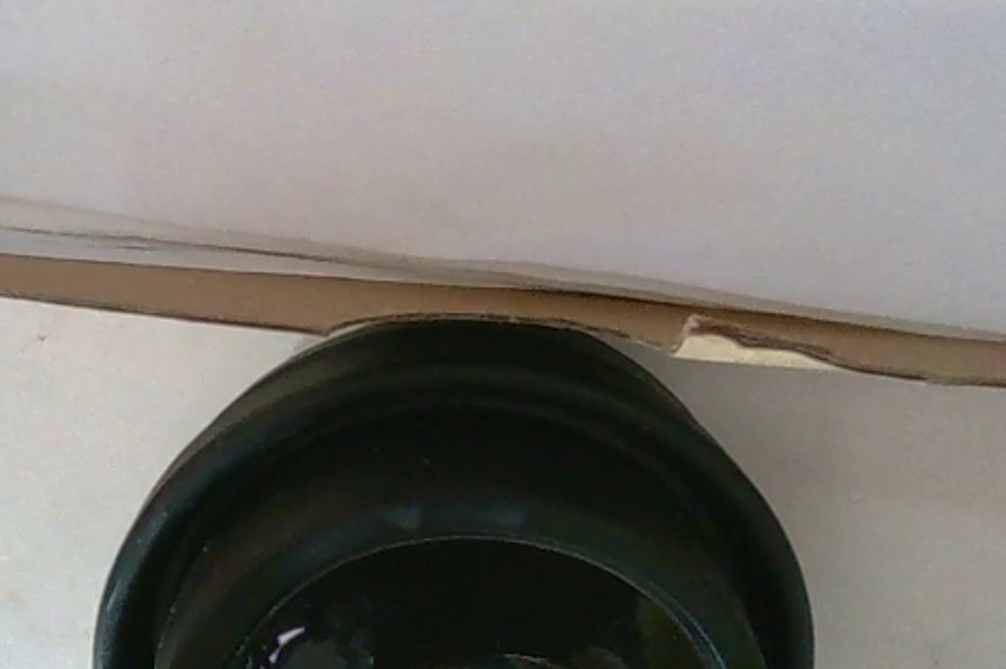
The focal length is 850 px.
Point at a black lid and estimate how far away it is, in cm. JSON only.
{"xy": [457, 644], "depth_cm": 8.8}
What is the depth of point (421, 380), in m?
0.089
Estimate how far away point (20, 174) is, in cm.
10.3
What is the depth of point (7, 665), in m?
0.162
